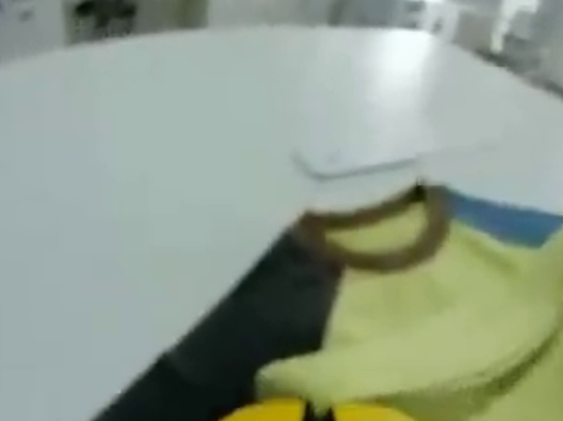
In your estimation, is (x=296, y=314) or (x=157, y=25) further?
(x=157, y=25)

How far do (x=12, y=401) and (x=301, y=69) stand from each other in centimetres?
57.8

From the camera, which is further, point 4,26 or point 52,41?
point 52,41

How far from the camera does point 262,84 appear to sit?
0.534 metres

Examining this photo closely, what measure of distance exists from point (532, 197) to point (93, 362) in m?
0.438

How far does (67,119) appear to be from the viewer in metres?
0.420

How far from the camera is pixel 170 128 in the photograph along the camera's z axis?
1.353ft

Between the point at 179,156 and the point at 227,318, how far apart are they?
0.193 metres

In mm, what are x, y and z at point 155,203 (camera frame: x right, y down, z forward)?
(-102, -7, 310)

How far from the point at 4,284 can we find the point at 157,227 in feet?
0.413

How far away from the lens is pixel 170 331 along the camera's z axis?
218mm

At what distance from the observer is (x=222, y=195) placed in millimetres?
325

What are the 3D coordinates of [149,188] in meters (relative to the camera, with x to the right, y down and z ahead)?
(-0.112, -0.020, 0.324)

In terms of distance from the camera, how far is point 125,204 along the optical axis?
30.4 cm

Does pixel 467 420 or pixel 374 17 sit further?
pixel 374 17

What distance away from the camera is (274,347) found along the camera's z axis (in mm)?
212

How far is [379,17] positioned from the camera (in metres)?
2.119

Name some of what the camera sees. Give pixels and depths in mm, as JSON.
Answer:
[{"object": "white worktop", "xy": [38, 245], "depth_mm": 259}]
